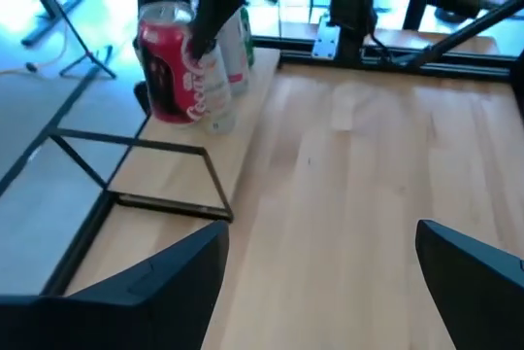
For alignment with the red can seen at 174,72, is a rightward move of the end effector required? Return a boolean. False
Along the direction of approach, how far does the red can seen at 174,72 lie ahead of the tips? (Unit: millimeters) 251 millimeters.
